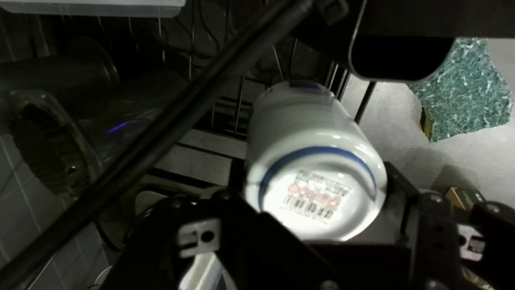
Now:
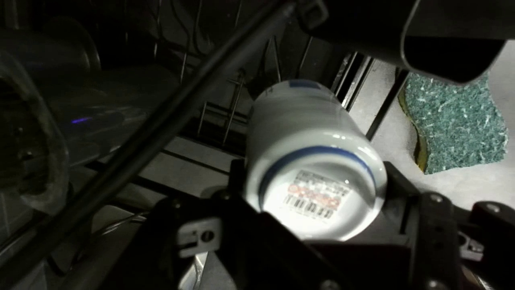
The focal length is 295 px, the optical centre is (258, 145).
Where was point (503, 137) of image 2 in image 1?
[507, 100]
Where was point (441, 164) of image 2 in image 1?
[445, 132]
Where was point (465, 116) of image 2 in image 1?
[465, 83]
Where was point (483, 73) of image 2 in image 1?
[436, 69]
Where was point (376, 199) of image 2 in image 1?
moved
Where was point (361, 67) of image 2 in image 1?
hidden
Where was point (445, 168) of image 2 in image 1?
[449, 135]
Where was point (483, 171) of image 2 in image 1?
[492, 133]
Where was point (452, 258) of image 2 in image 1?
on the gripper
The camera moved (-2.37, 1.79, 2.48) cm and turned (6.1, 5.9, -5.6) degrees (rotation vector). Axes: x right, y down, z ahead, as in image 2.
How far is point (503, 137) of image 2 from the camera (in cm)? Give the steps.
In image 1: (507, 100)
Lens distortion: small
Without the rotation = (507, 100) rotated by (-6.1, -5.9, 5.6) degrees = (459, 155)
Disparity in x = 459 − 503 = -44 px
Pixels from centre = 459 − 258 = 201 px
Depth = (focal length × move right − pixels from centre × move ahead) ÷ disparity = (295 × (-2.37) − 201 × 2.48) ÷ (-44) = (-699.15 − 498.48) ÷ (-44) = -1197.63 ÷ (-44) = 27.2 cm
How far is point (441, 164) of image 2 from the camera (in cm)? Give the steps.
In image 1: (445, 132)
Lens distortion: small
Without the rotation = (445, 132) rotated by (-6.1, -5.9, 5.6) degrees = (404, 179)
Disparity in x = 404 − 441 = -37 px
Pixels from centre = 404 − 258 = 146 px
Depth = (focal length × move right − pixels from centre × move ahead) ÷ disparity = (295 × (-2.37) − 146 × 2.48) ÷ (-37) = (-699.15 − 362.08) ÷ (-37) = -1061.23 ÷ (-37) = 28.7 cm
